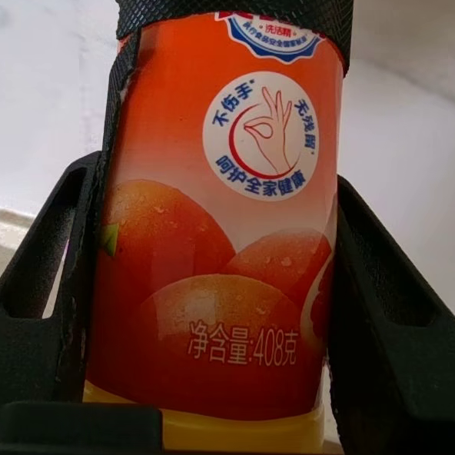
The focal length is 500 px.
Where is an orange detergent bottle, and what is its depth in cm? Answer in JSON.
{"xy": [212, 304], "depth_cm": 9.2}
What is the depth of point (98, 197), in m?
0.113
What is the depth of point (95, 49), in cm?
24.4
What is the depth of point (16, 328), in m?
0.087
